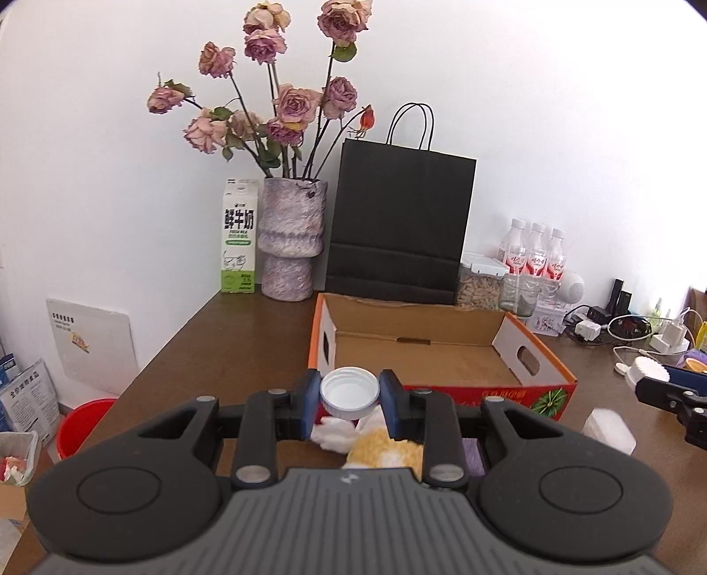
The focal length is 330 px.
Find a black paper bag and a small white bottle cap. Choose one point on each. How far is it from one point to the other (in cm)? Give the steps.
Black paper bag: at (402, 220), depth ≈ 59.7 cm
Small white bottle cap: at (349, 392), depth ≈ 14.0 cm
Gap across the image ≈ 20.5 cm
Depth gap = 59.7 − 14.0 = 45.7 cm
Straight-line distance = √(gap across the image² + depth gap²) = √(20.5² + 45.7²) = 50.1 cm
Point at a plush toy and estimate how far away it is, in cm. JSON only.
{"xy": [382, 448], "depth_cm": 24.2}
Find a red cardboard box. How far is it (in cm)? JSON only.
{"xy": [442, 354], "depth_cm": 51.9}
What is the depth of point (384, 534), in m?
0.043
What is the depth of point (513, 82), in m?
0.580
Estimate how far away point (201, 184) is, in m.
0.677
